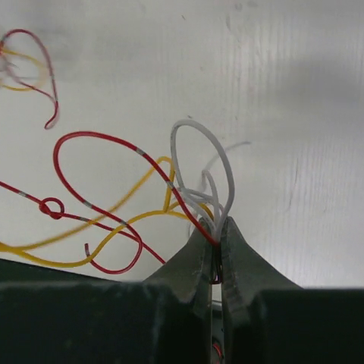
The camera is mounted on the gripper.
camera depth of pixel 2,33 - 29 cm
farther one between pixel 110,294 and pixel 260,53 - pixel 260,53
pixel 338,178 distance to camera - 23 cm
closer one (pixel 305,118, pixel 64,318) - pixel 64,318
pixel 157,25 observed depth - 24 cm
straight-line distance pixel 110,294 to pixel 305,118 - 22 cm
